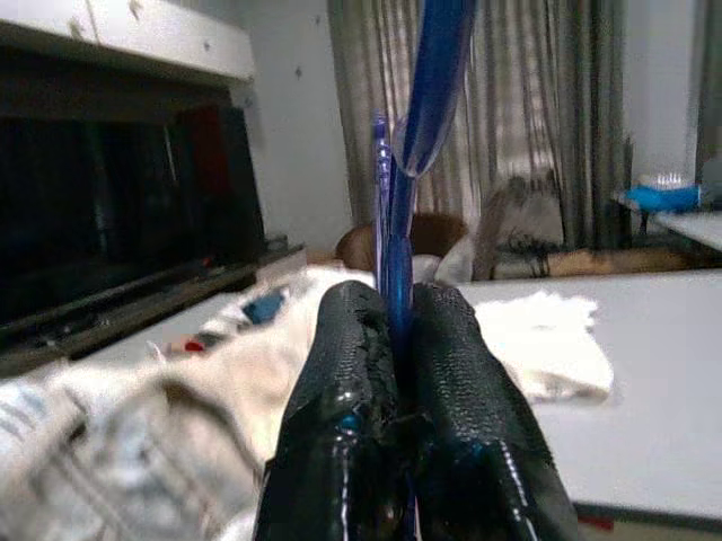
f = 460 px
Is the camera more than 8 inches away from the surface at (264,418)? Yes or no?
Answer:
Yes.
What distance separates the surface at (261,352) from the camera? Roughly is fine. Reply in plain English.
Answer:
As far as I can tell, the surface at (261,352) is 13 inches from the camera.
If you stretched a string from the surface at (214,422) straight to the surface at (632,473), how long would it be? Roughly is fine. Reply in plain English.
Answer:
The direct distance between the surface at (214,422) and the surface at (632,473) works out to 13 inches.
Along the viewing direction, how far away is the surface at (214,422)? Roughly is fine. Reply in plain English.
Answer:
Looking through the camera, the surface at (214,422) is about 11 inches away.
